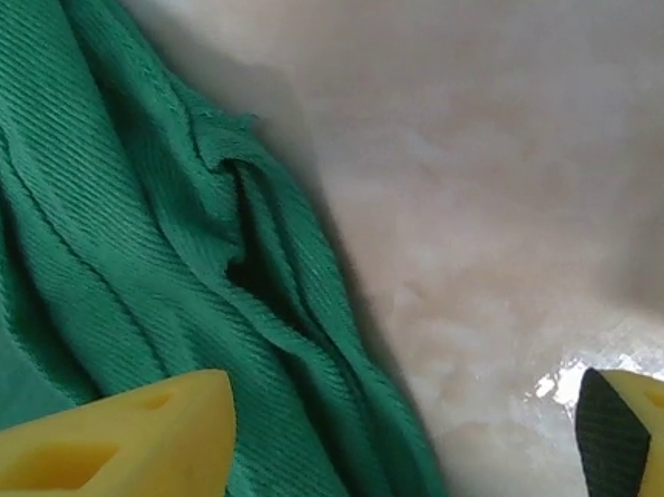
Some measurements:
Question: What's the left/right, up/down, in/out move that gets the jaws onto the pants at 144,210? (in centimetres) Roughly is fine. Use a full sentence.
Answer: The three-part move needed to put the fingertips on the pants at 144,210 is 6 centimetres left, 1 centimetre up and 5 centimetres forward.

